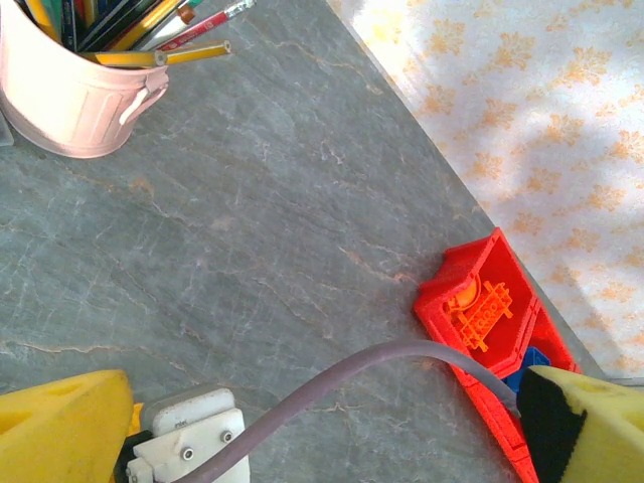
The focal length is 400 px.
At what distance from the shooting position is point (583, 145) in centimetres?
59.1

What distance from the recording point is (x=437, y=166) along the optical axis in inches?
25.47

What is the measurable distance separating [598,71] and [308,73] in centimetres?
38.5

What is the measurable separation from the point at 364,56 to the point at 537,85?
0.834ft

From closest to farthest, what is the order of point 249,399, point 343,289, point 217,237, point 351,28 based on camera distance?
point 249,399
point 217,237
point 343,289
point 351,28

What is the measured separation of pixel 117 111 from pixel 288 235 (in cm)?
20.0

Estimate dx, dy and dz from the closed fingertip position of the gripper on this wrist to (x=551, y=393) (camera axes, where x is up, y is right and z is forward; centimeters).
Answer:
(0.4, 4.6, -1.5)

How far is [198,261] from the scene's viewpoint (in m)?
0.341

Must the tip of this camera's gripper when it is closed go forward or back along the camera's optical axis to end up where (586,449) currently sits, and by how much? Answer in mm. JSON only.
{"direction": "back", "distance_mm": 25}

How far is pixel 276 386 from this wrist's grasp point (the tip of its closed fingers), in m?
0.278

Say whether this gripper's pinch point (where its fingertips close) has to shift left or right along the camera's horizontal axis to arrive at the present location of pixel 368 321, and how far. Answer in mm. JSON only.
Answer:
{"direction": "right", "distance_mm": 57}

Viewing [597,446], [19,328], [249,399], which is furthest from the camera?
[249,399]

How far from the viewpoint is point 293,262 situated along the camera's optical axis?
40.4cm

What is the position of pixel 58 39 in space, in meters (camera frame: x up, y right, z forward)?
(0.113, -0.144, 0.218)

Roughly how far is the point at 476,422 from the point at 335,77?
499 mm

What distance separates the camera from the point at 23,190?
0.899 feet

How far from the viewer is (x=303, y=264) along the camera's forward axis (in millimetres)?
412

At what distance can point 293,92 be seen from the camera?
47.9cm

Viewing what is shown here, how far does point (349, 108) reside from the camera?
1.776 feet

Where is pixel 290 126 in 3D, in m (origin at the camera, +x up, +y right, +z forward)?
(0.135, -0.031, 0.459)

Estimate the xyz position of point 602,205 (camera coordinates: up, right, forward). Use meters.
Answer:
(0.060, 0.467, 0.642)

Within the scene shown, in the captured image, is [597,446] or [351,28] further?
[351,28]

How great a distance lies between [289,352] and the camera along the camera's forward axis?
371 millimetres

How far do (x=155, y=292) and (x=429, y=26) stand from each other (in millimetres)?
527

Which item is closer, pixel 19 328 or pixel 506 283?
pixel 19 328

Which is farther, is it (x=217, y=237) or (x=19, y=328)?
(x=217, y=237)

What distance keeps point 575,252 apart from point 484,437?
1.322ft
